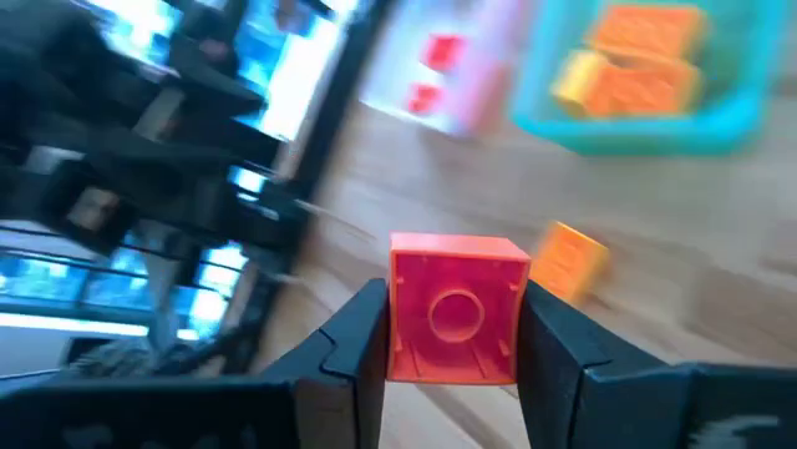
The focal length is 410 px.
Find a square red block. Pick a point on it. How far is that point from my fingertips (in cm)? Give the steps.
Where the fingertips would meet: pixel (445, 295), depth: about 10.9 cm
Square red block: pixel (455, 307), depth: about 9.2 cm
Ahead = object depth - fingertip depth = 9.2 - 10.9 = -1.7 cm
Right of the fingertips: about 0.1 cm
Down from the fingertips: about 0.0 cm
Straight-line distance = sqrt(ahead^2 + right^2 + down^2) = sqrt((-1.7)^2 + 0.1^2 + 0.0^2) = 1.7 cm
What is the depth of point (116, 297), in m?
2.923
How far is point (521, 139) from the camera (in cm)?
34.4
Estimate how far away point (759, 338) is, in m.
0.198
